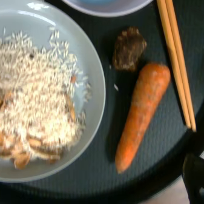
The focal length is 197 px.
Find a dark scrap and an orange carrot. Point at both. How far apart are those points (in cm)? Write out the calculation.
Dark scrap: at (128, 48), depth ≈ 19.5 cm
Orange carrot: at (142, 112), depth ≈ 20.2 cm
Difference across the image ≈ 6.6 cm
Depth difference = 20.2 − 19.5 = 0.7 cm
Straight-line distance = √(difference across the image² + depth difference²) = √(6.6² + 0.7²) = 6.6 cm
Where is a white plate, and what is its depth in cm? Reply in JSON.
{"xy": [53, 30], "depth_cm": 20.4}
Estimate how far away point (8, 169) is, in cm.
21.4
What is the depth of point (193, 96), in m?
0.230
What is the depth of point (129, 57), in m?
0.197
